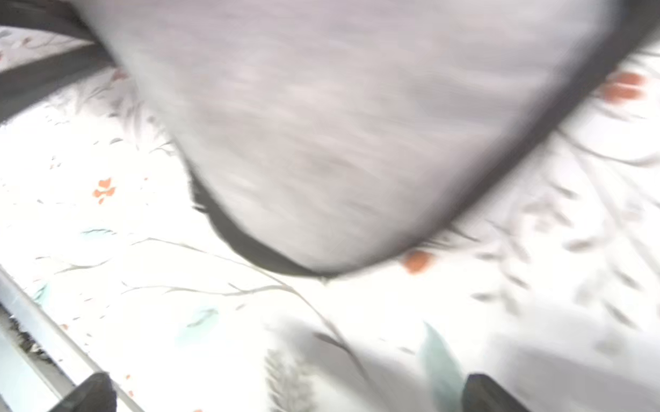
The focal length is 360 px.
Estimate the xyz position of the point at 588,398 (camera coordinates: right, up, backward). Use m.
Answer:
(0.075, -0.053, -0.117)

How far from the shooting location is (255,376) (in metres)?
0.141

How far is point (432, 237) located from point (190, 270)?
0.345ft

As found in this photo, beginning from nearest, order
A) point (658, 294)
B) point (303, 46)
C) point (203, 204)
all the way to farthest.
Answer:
point (658, 294), point (303, 46), point (203, 204)

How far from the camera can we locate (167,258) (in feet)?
0.545

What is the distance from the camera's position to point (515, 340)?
12.5 centimetres

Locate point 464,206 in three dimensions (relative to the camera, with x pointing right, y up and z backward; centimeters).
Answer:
(4.8, 0.0, -14.0)

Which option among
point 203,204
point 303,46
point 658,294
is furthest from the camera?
point 203,204

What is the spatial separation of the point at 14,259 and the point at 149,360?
116mm

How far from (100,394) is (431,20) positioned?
0.154 meters

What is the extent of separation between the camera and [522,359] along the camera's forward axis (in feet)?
0.405

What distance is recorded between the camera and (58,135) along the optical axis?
211mm

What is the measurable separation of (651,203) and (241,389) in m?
0.154

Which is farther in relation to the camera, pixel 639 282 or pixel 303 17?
pixel 303 17

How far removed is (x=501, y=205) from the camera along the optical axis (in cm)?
13.7

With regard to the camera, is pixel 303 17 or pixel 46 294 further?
pixel 46 294

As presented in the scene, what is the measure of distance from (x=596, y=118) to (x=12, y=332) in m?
0.284

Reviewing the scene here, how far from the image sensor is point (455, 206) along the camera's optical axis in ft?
0.459

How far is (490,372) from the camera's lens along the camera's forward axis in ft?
0.408

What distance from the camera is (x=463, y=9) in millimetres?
138

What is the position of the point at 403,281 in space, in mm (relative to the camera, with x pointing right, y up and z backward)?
(26, -26, -138)

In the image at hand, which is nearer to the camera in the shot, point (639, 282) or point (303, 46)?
point (639, 282)

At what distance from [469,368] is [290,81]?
0.117 metres
